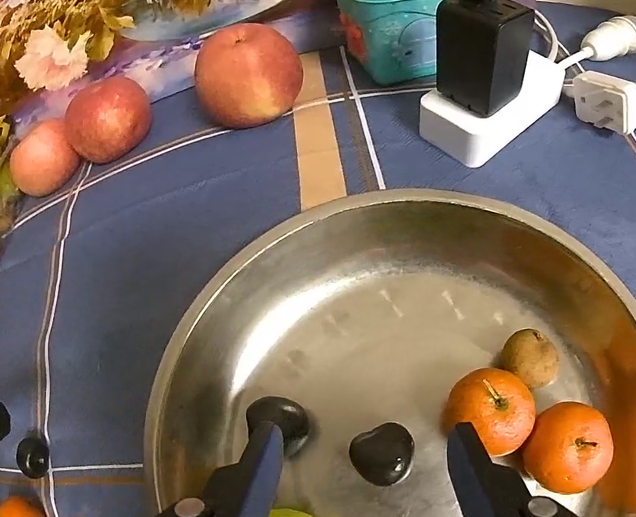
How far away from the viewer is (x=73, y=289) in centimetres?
24.2

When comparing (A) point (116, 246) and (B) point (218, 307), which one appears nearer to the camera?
(B) point (218, 307)

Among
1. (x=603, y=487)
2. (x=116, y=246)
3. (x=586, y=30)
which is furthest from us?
(x=586, y=30)

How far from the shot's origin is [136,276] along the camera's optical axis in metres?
0.231

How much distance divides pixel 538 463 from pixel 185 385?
15.4cm

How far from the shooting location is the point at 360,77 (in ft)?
0.935

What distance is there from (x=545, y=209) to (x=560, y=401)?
10.8 cm

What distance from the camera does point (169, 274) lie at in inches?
8.85

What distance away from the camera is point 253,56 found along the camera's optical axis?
0.234 m

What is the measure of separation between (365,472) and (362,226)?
0.359ft

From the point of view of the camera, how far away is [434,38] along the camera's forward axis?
0.241 metres

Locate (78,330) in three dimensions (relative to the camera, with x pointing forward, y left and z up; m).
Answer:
(0.224, 0.158, -0.039)

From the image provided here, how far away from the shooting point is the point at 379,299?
0.625ft

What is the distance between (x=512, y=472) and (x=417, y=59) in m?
0.266

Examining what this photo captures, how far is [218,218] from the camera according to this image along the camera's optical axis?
0.236 meters

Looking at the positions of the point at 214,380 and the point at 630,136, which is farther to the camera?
the point at 630,136

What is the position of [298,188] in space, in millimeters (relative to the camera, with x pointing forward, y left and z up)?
(233, 12, 41)
